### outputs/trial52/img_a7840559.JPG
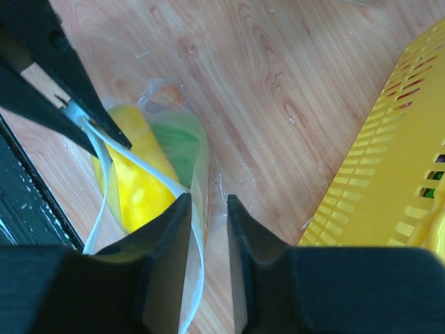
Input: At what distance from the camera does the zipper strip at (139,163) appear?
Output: 177 millimeters
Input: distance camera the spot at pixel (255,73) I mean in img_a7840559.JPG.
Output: 398 millimeters
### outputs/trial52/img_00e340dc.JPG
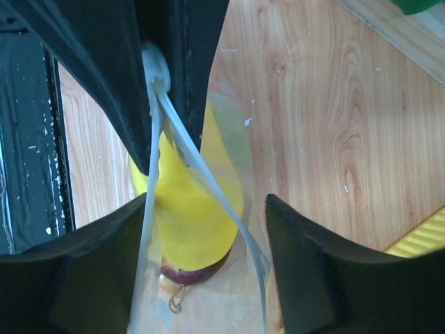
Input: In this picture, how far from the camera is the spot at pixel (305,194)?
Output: 355 millimeters
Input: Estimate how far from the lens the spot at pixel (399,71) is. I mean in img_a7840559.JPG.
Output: 378 millimeters
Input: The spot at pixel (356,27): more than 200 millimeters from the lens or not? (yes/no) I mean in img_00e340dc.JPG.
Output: yes
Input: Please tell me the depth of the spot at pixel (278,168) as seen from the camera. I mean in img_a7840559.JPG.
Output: 403 millimeters
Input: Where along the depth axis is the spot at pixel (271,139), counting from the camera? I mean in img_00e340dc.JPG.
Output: 349 millimeters
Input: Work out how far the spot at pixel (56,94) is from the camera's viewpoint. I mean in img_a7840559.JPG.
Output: 374 millimeters
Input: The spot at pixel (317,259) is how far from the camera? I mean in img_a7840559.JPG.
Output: 33 millimeters
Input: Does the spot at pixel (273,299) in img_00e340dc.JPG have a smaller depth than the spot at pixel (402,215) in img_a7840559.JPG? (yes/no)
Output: no
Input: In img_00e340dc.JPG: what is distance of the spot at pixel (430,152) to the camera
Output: 366 millimeters
